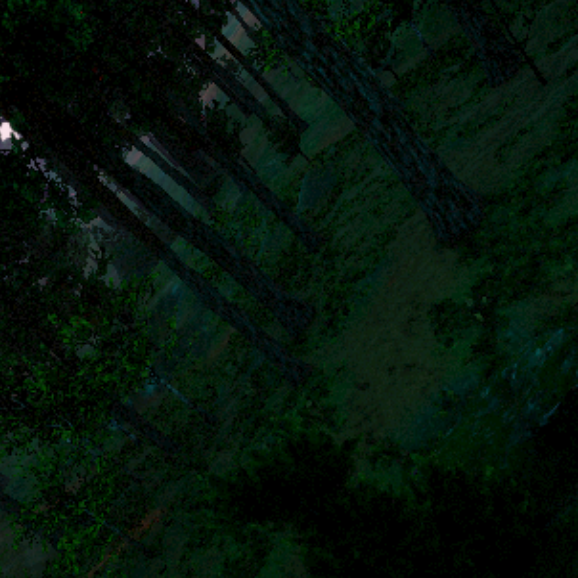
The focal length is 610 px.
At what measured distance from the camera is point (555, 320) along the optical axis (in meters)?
12.8

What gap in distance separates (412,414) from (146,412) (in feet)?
85.7

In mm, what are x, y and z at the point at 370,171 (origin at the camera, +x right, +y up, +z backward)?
(3581, 4958, -29256)

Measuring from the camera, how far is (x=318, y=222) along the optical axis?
32.1 m

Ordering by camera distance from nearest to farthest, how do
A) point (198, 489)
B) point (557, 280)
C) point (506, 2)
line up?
point (557, 280), point (198, 489), point (506, 2)

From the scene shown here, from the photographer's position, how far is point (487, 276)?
16.0 metres

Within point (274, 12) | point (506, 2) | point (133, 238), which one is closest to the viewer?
point (274, 12)

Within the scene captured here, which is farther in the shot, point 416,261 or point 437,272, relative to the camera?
point 416,261

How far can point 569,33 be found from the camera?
78.5 feet

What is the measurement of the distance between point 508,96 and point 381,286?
28.4ft

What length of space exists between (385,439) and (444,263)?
228 inches

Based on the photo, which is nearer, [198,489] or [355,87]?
[355,87]

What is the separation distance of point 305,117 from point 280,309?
29826mm

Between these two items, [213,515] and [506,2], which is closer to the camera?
[213,515]

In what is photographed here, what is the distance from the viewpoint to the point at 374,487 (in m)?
6.72

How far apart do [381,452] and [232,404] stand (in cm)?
1203

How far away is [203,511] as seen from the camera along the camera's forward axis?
19421mm

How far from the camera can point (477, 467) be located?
8.94 metres

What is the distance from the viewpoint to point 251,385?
74.0 feet

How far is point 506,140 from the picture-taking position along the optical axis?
20604 millimetres

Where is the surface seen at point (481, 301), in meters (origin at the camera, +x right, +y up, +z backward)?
(4.39, -0.39, -14.45)

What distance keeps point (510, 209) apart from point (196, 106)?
31969 mm

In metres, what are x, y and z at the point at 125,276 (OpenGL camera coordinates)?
(-17.00, 0.89, -64.27)
